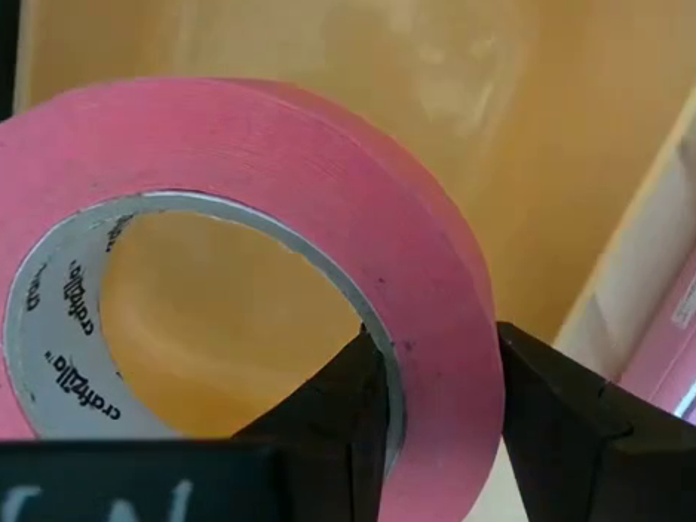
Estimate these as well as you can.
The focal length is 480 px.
Judging by eye, the point at <287, 369> is 205 mm from the camera.
As for the pink tape roll at <218, 260> and the point at <172, 116>, the farther away is the pink tape roll at <218, 260>.
In this image, the depth of the point at <580, 420> is roughly 61 mm.
The point at <178, 328> appears at a camera distance of 200 mm.
